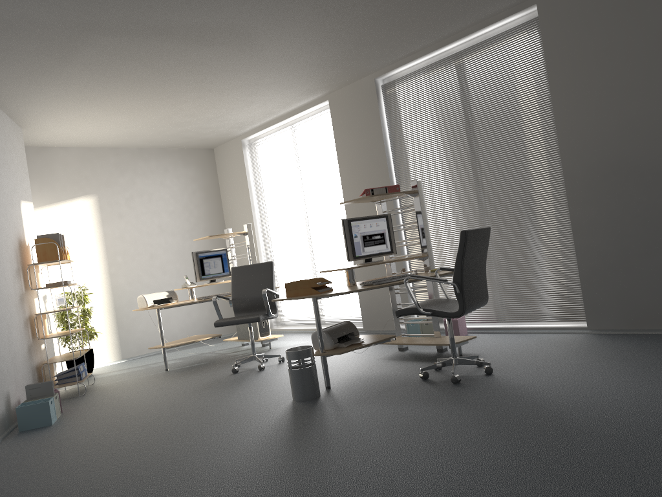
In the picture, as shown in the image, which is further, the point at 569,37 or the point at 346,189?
the point at 346,189

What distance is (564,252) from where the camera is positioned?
5.17 m

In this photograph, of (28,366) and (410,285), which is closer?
(28,366)

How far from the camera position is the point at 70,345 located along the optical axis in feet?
24.5

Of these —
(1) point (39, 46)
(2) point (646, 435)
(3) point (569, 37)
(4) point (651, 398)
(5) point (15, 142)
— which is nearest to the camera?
(2) point (646, 435)

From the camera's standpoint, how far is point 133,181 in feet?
27.1

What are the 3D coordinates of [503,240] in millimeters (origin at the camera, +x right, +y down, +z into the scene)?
(1693, -79, 5613)

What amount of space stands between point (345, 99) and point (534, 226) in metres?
2.81

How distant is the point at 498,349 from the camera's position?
4926mm

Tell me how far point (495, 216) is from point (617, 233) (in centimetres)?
119

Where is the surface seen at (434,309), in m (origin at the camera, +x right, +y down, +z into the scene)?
(0.74, 0.43, 4.10)

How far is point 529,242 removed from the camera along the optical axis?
5411mm

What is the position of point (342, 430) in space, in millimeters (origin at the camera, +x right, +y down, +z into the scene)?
(66, 1055, 3324)

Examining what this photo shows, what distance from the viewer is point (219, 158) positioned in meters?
9.13

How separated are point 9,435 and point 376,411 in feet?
9.73

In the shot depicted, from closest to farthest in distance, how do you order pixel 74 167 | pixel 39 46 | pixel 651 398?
pixel 651 398 < pixel 39 46 < pixel 74 167

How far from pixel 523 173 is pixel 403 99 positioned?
5.53ft

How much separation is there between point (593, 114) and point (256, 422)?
366cm

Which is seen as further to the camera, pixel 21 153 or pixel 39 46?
pixel 21 153

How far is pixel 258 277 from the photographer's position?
6.10 m

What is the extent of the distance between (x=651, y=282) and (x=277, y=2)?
368 cm

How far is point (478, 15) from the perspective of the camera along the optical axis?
5296mm

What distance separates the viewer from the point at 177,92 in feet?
20.2
